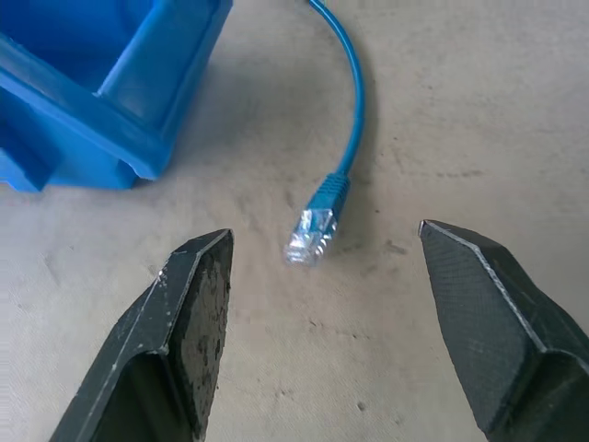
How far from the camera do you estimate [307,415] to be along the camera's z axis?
0.104 m

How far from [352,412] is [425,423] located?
2.0 centimetres

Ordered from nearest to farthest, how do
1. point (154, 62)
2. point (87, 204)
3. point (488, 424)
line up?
point (488, 424) → point (154, 62) → point (87, 204)

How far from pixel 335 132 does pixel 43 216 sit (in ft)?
0.418

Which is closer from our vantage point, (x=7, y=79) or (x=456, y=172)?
(x=7, y=79)

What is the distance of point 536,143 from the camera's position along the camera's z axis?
0.155m

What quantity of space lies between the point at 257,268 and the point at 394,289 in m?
0.048

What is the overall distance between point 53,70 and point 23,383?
0.092 meters

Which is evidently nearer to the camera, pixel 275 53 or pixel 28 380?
pixel 28 380

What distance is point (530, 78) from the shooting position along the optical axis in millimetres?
178

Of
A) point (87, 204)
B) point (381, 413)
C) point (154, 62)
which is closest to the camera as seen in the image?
point (381, 413)

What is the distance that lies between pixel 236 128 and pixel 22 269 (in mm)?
103

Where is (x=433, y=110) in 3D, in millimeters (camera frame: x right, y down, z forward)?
(64, -52, 170)

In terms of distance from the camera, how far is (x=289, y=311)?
0.121 metres

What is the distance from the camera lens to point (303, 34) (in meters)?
0.208

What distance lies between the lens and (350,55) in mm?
189

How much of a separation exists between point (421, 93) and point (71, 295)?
0.173 meters

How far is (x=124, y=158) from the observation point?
0.371 feet

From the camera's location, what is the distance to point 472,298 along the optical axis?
0.245 ft

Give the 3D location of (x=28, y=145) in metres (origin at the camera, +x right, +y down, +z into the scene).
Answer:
(-0.089, -0.026, 0.120)

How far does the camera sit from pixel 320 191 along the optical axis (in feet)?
0.448

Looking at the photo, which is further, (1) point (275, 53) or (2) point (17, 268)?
(1) point (275, 53)

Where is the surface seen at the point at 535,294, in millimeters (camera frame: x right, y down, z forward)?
(43, 13, 65)
